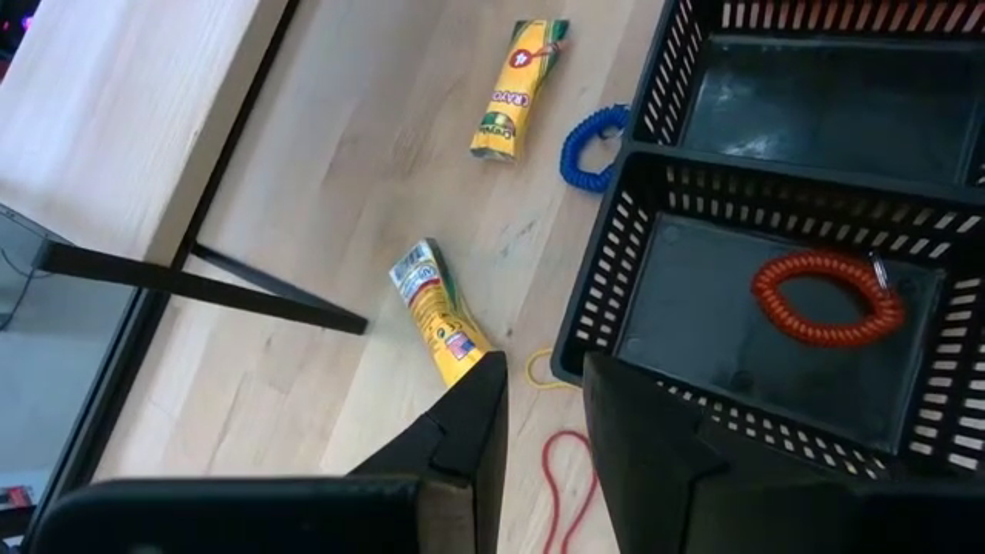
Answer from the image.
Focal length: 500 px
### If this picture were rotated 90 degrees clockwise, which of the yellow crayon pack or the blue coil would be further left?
the yellow crayon pack

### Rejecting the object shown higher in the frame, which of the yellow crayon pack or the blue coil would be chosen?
the yellow crayon pack

